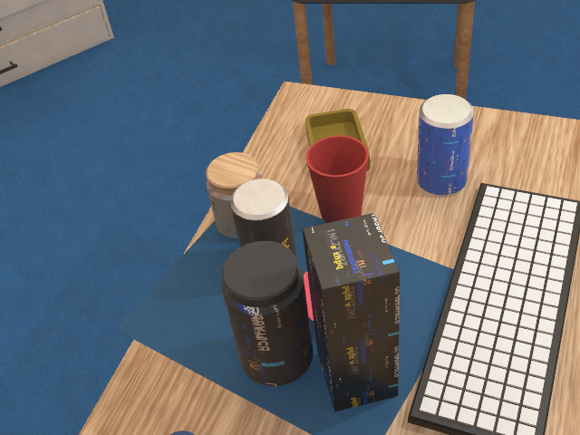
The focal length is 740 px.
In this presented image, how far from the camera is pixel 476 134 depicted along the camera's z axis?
105.9cm

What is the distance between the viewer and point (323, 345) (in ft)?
2.418

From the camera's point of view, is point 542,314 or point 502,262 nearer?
point 542,314

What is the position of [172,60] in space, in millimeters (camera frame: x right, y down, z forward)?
(-373, -500, 2364)

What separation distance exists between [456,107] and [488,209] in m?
0.135

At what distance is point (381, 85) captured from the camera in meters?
2.165

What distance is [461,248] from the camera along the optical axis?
0.896 m

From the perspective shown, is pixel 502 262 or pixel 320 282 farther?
pixel 502 262

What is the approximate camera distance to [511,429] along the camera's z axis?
2.384 feet

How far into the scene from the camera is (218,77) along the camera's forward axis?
2273 mm

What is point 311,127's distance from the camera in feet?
3.600

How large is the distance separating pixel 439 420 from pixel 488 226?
27.4cm

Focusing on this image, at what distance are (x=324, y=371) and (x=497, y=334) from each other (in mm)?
192

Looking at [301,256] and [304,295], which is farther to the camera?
[301,256]

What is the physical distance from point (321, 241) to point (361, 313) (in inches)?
2.88

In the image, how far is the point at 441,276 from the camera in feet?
2.909

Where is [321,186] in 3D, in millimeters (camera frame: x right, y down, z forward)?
(38, -38, 905)
